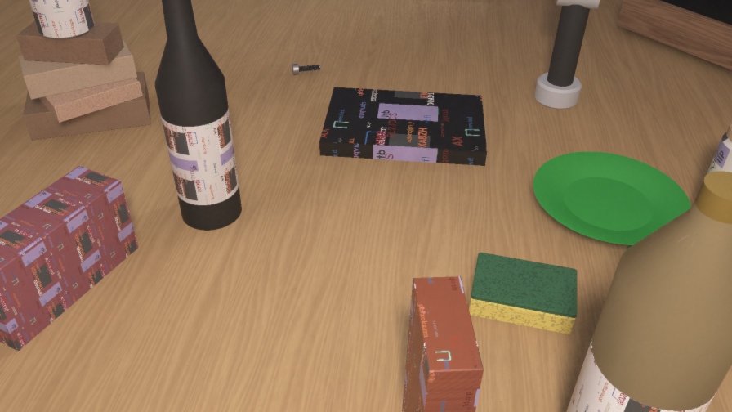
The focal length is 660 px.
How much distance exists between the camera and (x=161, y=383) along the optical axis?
25.15 inches

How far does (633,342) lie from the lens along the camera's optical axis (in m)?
0.427

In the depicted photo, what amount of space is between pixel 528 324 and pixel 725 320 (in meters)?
0.314

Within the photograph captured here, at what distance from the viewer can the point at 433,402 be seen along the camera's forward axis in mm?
462

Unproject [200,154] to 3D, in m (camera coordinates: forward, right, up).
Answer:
(0.747, -0.188, 0.059)

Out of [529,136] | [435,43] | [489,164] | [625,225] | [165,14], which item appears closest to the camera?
[165,14]

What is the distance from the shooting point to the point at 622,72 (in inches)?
45.97

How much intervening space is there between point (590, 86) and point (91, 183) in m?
0.815

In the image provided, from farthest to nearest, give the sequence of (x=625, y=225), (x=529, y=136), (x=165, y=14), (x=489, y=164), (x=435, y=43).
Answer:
(x=435, y=43) > (x=529, y=136) > (x=489, y=164) > (x=625, y=225) > (x=165, y=14)

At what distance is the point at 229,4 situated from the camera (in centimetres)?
138.5

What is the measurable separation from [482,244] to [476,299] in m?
0.123

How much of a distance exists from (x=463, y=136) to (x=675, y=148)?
32.0 cm

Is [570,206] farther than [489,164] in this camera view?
No

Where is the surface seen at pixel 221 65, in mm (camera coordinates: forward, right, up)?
(1165, -255, 248)

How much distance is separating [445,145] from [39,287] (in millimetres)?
544

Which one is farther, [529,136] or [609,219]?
[529,136]

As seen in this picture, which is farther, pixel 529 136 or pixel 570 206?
pixel 529 136

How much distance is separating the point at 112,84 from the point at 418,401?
703 millimetres

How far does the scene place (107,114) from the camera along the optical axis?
0.978 metres

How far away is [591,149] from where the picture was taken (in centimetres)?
97.3

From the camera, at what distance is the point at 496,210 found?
33.71 inches

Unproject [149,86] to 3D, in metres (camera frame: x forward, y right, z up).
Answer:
(1.103, -0.362, 0.201)

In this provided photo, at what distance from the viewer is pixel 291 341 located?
682 millimetres
